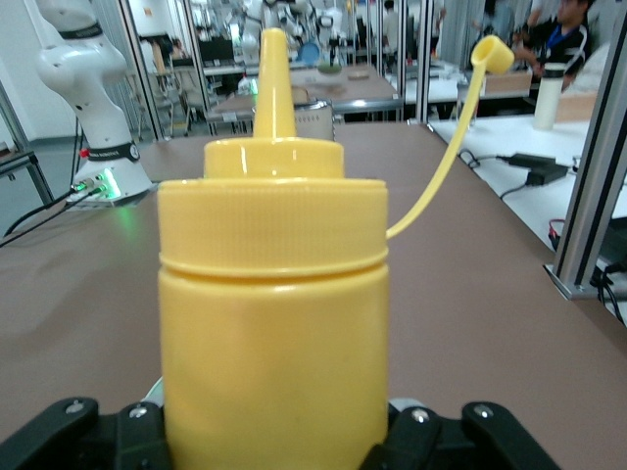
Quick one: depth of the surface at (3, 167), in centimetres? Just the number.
161.8
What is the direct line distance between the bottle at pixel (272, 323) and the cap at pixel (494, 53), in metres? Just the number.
0.119
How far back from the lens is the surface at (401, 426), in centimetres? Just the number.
10.6
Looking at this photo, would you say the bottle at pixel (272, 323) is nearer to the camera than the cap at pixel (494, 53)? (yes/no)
yes
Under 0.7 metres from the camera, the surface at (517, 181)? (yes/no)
no
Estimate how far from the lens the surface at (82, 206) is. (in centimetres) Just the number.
104.0
